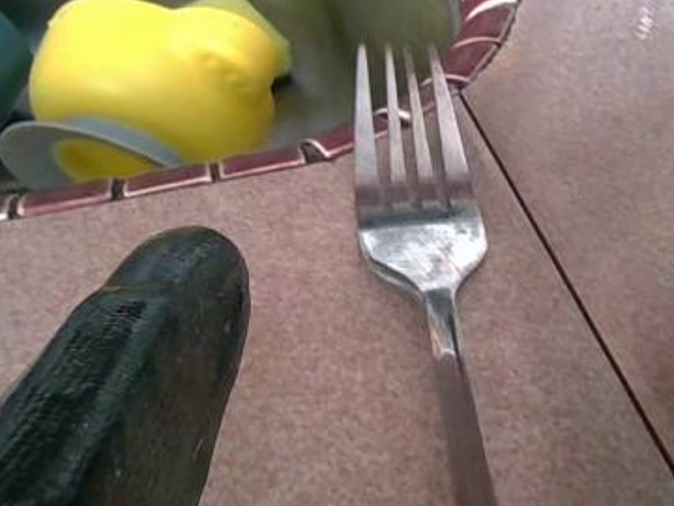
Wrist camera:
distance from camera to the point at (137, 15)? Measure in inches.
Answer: I'd say 12.3 in.
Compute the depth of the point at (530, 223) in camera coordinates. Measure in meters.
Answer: Somewhere near 0.141 m.
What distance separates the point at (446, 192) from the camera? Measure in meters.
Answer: Roughly 0.146 m from the viewpoint.
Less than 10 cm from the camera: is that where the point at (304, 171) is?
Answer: no
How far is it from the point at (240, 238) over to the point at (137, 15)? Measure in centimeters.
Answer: Around 20.2 cm, point to point.
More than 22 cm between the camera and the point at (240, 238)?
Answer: no
